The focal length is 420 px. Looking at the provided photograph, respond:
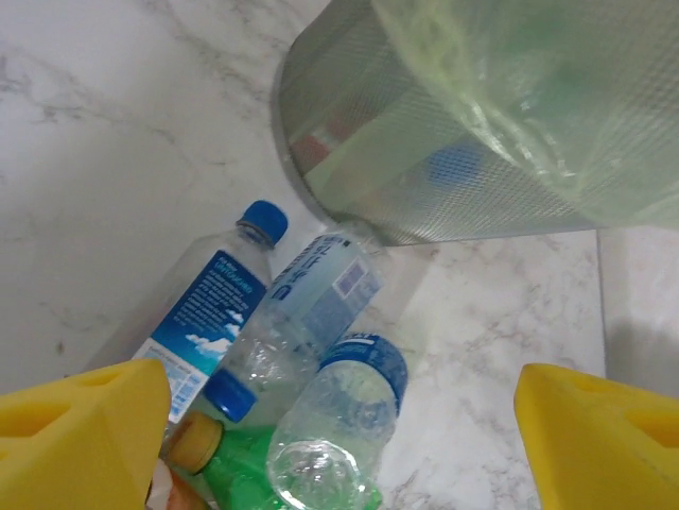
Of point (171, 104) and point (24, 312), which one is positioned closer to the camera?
point (24, 312)

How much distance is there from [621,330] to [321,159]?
67.3 centimetres

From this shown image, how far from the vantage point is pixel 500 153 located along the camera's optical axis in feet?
0.649

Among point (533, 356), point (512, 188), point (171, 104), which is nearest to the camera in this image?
point (512, 188)

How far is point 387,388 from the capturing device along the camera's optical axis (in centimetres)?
27.1

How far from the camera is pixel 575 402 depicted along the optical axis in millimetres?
73

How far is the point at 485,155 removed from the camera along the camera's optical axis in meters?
0.207

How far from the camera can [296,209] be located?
341 millimetres

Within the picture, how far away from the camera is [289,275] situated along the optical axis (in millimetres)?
287

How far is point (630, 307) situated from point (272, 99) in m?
0.693

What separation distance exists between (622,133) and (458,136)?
2.92 inches

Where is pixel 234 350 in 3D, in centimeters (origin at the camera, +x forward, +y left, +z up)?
(25.8, 6.4, -6.0)

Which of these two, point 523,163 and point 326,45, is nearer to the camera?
point 523,163

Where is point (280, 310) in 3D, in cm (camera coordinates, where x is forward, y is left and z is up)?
(26.5, 3.7, -3.7)

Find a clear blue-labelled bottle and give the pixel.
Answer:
(342, 424)

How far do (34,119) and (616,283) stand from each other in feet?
2.726

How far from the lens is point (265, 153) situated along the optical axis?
1.080ft

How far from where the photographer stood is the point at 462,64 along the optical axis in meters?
0.178
